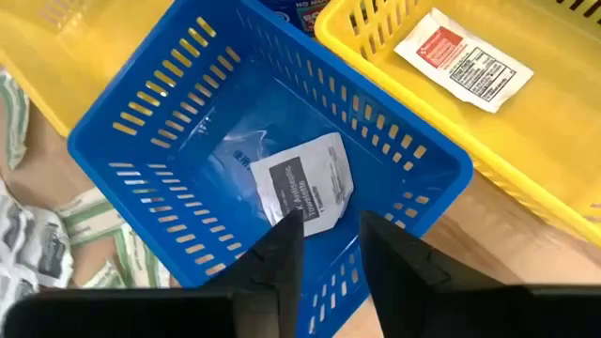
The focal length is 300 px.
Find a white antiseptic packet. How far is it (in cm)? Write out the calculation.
Location: (476, 71)
Edge pixels: (413, 31), (512, 95)
Size in the image = sqrt((512 - 413)^2 + (95 - 31)^2) = 118 px
Real size ≈ 6.3 cm
Distance from the camera = focal length * real size / size in the image = 300 * 6.3 / 118 = 16.0 cm
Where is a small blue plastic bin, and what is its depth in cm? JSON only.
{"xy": [230, 89], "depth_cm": 19.3}
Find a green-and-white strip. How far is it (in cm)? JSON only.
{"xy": [15, 99], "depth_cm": 24.0}
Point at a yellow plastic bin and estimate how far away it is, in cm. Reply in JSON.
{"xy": [531, 144], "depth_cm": 15.1}
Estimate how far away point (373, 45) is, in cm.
16.5
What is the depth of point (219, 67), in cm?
18.4
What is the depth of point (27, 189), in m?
0.227
